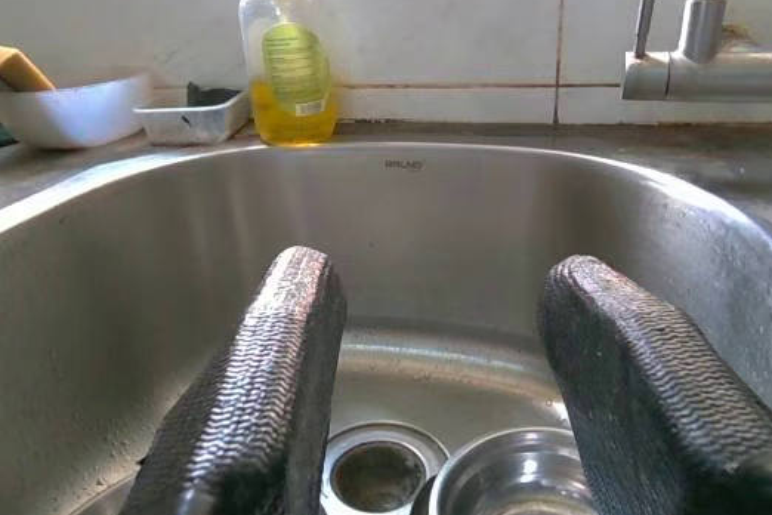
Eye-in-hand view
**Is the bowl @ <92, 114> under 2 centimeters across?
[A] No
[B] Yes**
A

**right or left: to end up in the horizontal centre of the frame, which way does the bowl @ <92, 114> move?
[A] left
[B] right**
B

